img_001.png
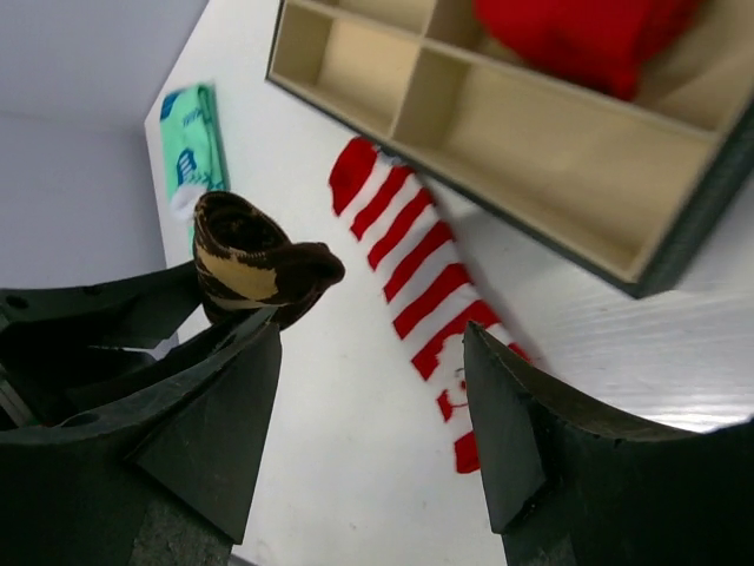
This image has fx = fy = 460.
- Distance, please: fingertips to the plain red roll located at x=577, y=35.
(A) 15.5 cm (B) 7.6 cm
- A
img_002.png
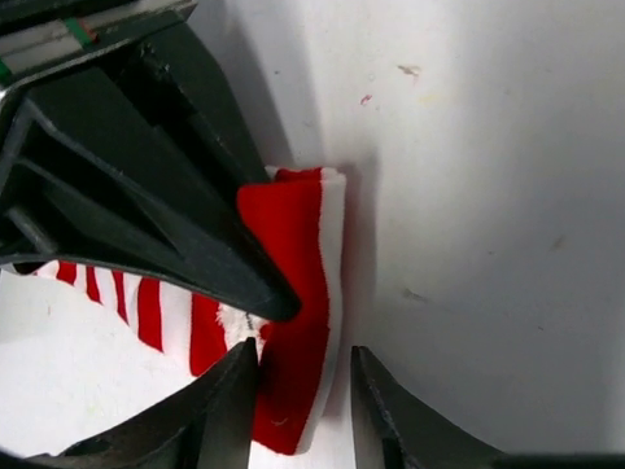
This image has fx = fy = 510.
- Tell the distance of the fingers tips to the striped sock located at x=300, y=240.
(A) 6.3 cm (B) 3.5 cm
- B
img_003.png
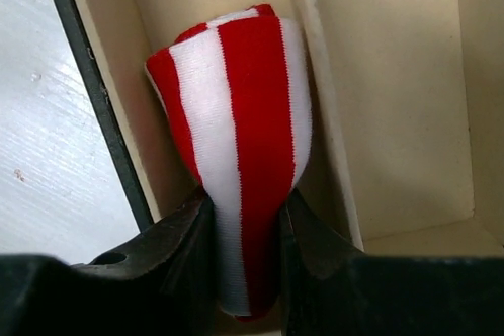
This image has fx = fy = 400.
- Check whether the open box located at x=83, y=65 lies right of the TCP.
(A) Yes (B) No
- B
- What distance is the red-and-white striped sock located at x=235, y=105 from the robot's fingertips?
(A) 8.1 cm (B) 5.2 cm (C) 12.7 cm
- B
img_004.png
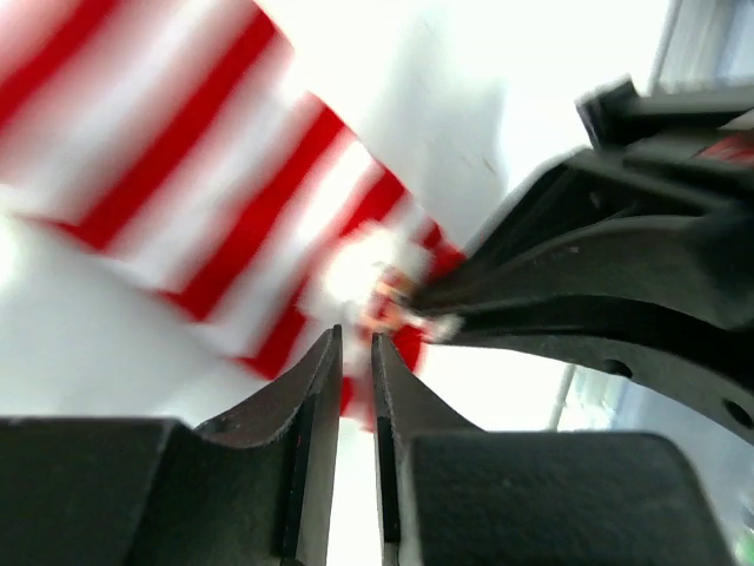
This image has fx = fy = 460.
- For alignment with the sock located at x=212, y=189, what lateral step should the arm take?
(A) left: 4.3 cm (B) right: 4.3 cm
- A
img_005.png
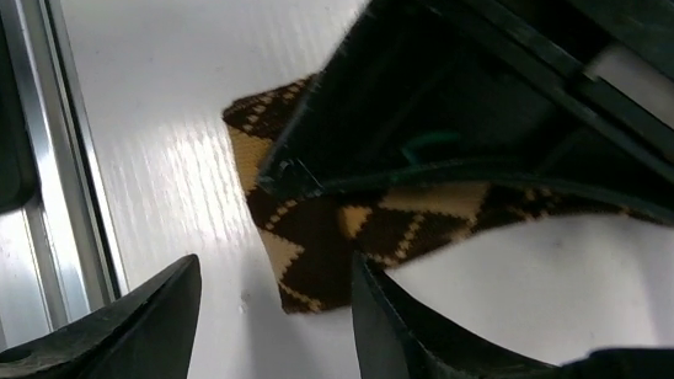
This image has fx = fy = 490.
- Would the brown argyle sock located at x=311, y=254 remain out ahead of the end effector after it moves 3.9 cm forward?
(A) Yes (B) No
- B
